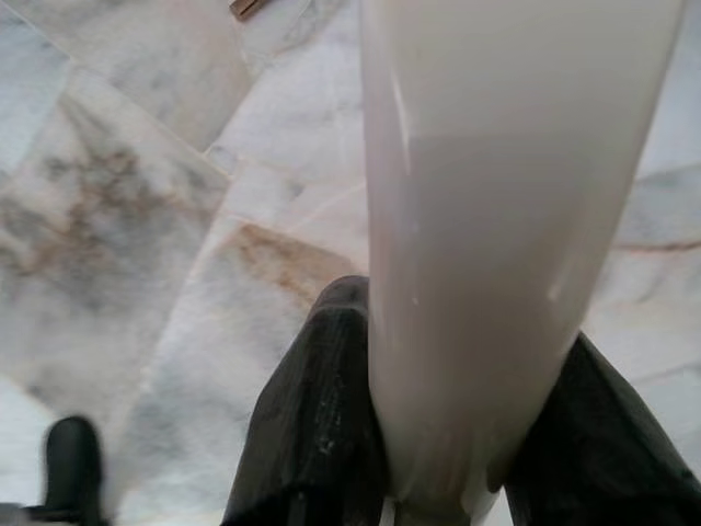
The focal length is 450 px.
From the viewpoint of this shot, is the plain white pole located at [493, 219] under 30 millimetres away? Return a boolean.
false
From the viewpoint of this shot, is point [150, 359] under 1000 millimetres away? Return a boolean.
true
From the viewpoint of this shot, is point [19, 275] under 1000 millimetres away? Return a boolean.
true
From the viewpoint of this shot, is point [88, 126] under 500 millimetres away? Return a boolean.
false
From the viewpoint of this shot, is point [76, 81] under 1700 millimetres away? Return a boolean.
true
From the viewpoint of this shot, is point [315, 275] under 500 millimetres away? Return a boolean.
false
